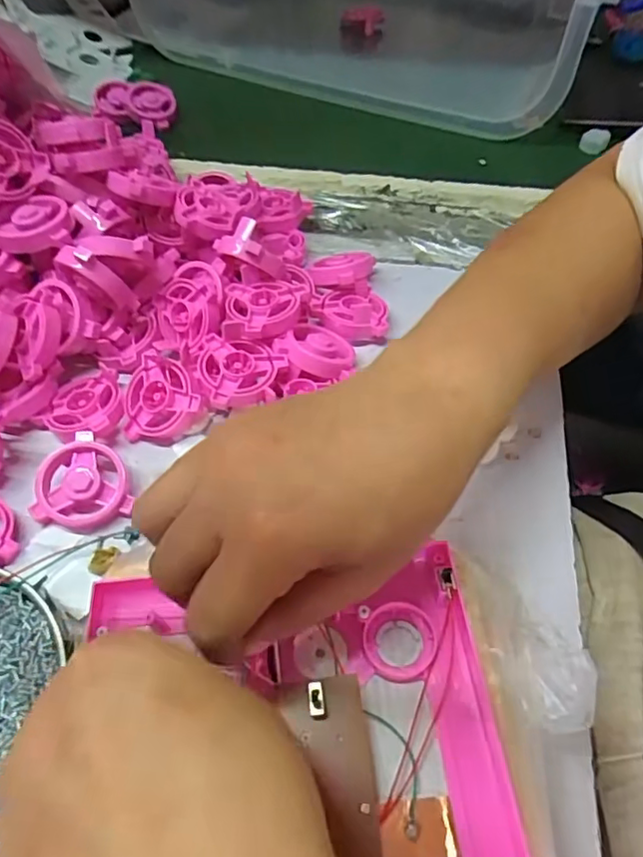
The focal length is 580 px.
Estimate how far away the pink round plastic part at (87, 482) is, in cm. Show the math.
Endpoints: (34, 483), (130, 483)
Physical span ≈ 5.4 cm
Span in pixels = 130 - 34 = 96 px
Distance from the camera = focal length × physical span / span in pixels = 580 × 5.4 / 96 = 32.6 cm
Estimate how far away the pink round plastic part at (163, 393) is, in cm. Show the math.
Endpoints: (161, 355), (161, 445)
Physical span ≈ 5.6 cm
Span in pixels = 445 - 355 = 90 px
Distance from the camera = focal length × physical span / span in pixels = 580 × 5.6 / 90 = 36.1 cm
